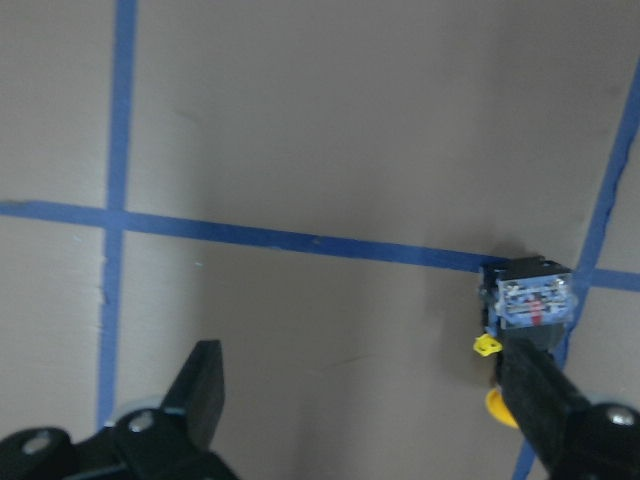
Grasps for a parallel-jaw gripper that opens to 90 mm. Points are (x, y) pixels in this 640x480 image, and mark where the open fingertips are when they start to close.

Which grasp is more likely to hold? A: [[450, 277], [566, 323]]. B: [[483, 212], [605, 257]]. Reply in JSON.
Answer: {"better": "A", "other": "slips"}

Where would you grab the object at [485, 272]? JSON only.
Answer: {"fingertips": [[436, 272], [581, 325]]}

